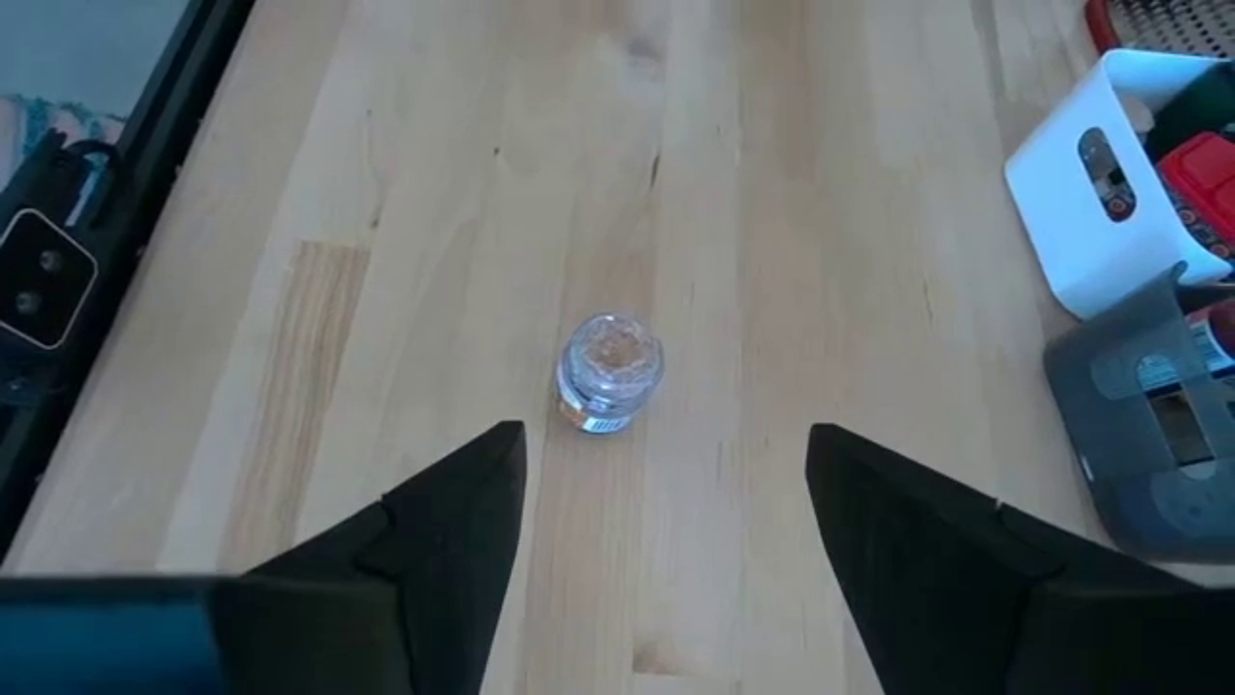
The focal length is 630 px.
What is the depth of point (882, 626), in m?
0.083
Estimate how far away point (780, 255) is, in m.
0.348
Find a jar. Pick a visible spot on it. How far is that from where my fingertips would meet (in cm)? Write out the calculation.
Where the fingertips would meet: at (674, 451), depth ≈ 10.9 cm
Jar: at (612, 373), depth ≈ 24.1 cm
Ahead = object depth − fingertip depth = 24.1 − 10.9 = 13.2 cm
Right of the fingertips ≈ -1.1 cm
Down from the fingertips ≈ -0.7 cm
Total distance = √(ahead² + right² + down²) = √(13.2² + (-1.1)² + (-0.7)²) = 13.3 cm
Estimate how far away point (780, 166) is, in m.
0.373
